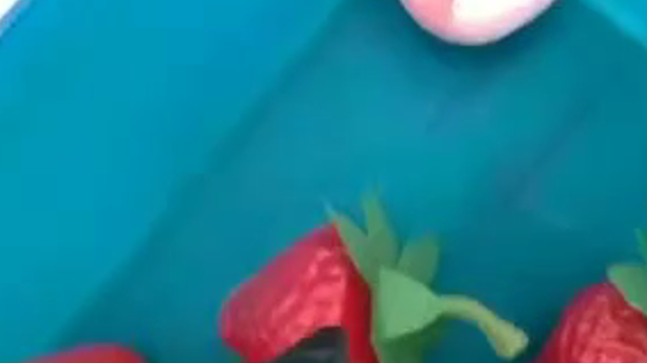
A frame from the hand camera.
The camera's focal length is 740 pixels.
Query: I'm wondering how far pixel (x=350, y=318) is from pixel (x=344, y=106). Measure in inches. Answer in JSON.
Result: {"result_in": 2}
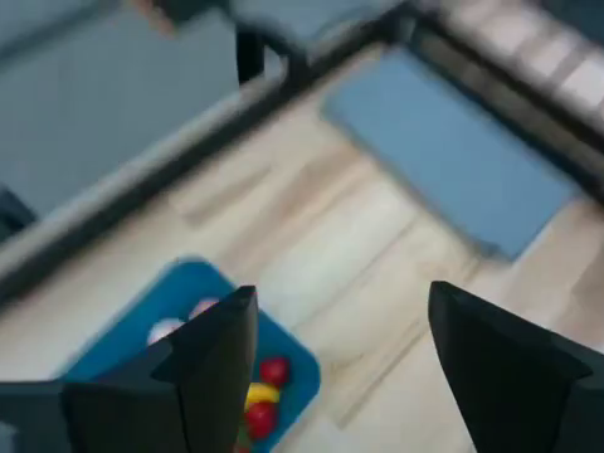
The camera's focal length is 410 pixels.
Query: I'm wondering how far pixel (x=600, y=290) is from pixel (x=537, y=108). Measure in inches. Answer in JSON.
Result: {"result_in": 8}
